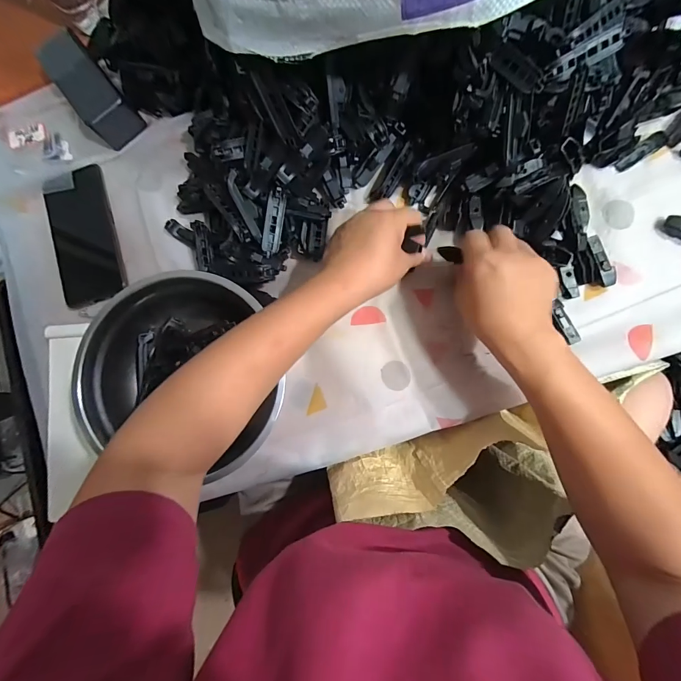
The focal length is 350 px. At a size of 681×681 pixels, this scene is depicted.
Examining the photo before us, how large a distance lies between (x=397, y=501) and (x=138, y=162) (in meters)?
0.488

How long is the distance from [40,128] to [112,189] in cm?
11.4

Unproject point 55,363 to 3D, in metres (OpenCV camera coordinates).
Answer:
(-0.335, 0.027, 0.407)

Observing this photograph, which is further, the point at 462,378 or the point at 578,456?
the point at 462,378

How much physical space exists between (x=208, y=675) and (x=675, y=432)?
0.857 metres

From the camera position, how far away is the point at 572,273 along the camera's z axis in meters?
0.353

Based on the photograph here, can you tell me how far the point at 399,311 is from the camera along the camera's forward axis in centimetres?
38.3

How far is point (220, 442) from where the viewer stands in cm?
25.1

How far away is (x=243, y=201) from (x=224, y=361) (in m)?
0.193

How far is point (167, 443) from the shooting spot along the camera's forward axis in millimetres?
231

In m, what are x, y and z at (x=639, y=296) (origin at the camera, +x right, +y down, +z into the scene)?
(0.303, -0.044, 0.352)

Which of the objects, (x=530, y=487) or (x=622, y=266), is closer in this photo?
(x=622, y=266)

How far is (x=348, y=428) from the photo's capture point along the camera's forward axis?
0.369 m

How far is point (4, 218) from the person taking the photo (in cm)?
41.8

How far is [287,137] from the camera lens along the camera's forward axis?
1.074ft

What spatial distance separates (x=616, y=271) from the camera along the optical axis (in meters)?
0.356

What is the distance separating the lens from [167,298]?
0.388 meters

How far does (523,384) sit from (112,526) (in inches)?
11.64

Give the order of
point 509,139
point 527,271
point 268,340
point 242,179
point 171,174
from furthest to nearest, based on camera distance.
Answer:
point 171,174 > point 242,179 > point 509,139 > point 527,271 > point 268,340

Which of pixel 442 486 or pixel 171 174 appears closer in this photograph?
pixel 442 486

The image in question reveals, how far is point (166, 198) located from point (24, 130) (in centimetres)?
19.5

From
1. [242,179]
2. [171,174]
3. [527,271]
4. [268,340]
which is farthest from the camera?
[171,174]

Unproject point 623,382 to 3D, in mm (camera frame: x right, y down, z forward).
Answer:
(342, 51, 419)
